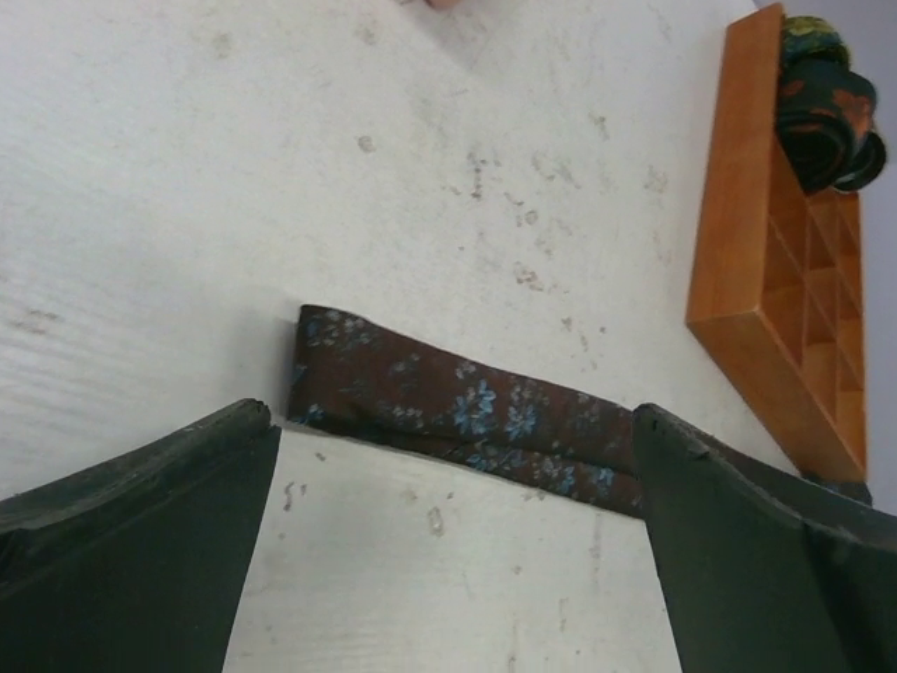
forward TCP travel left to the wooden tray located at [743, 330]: 0.178 metres
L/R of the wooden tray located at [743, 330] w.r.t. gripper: right
